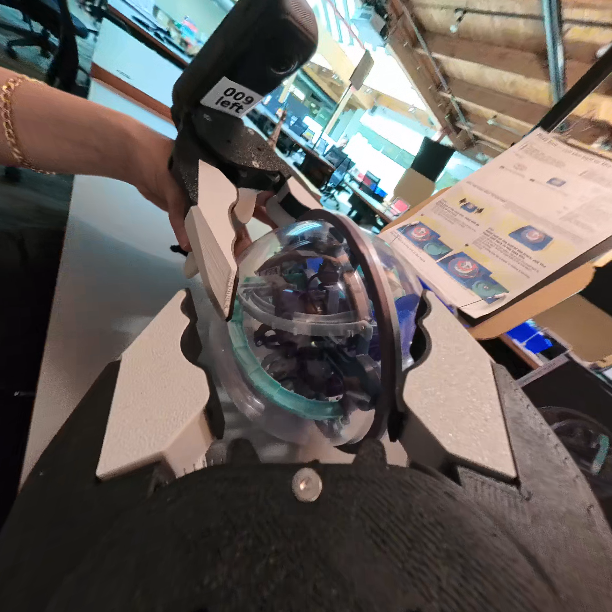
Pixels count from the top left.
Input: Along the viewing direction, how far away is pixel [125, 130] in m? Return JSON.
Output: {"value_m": 0.194}
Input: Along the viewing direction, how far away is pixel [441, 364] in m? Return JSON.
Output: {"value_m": 0.081}
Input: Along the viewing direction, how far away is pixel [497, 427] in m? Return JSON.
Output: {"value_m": 0.064}
